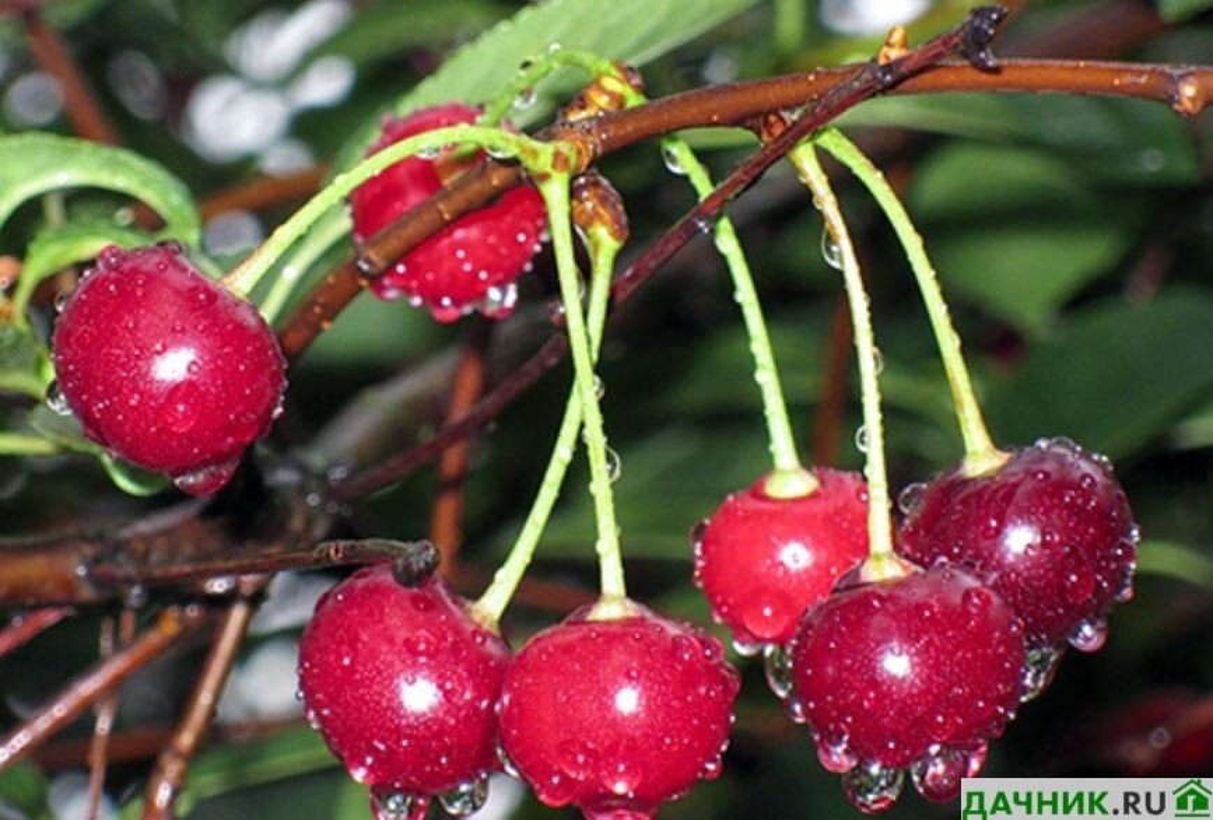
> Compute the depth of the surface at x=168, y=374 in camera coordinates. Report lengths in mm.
roughly 242 millimeters
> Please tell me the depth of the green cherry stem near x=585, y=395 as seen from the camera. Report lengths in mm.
roughly 250 millimeters
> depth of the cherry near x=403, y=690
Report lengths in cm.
roughly 24.7 centimeters
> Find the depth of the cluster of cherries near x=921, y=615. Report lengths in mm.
roughly 244 millimeters
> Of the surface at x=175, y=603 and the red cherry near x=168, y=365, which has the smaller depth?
the red cherry near x=168, y=365
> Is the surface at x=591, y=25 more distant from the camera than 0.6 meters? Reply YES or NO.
NO
